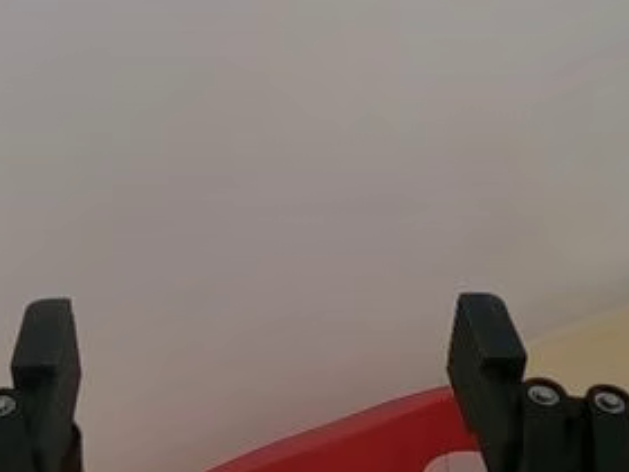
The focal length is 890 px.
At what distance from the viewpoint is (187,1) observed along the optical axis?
441 millimetres

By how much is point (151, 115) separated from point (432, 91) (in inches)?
7.44

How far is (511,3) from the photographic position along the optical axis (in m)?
0.57

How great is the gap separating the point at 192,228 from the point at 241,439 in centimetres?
14.4

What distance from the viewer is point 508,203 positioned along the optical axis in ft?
2.03

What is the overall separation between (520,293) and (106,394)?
320mm

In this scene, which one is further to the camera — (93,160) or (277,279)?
(277,279)

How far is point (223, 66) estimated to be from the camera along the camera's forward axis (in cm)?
46.3

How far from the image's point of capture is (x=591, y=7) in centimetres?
61.5

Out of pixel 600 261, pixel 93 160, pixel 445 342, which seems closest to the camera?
pixel 93 160

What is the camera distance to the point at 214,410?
52.2 cm

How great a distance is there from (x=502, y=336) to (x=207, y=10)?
0.33m

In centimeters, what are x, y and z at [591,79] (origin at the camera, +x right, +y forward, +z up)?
(19.3, 63.5, 10.9)

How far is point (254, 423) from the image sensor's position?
544 mm

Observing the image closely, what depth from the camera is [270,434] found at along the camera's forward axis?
0.55 metres

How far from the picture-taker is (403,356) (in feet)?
1.98

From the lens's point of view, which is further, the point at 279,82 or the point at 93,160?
the point at 279,82

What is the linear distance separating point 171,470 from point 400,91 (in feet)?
0.86

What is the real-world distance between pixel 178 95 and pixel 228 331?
0.14 m

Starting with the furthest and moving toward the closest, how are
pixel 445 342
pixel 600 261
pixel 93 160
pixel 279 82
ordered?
pixel 600 261 > pixel 445 342 > pixel 279 82 > pixel 93 160

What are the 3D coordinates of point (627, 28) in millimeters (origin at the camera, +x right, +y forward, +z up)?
(220, 642, 147)

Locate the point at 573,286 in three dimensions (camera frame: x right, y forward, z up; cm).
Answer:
(19.7, 69.0, -3.9)

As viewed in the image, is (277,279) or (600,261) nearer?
(277,279)
